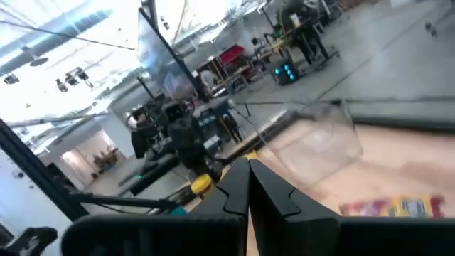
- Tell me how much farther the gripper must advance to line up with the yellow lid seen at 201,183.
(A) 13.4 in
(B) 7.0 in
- A
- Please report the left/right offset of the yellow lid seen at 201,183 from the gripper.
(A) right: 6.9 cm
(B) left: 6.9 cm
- B
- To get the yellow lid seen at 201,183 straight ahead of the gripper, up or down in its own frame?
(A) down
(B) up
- A
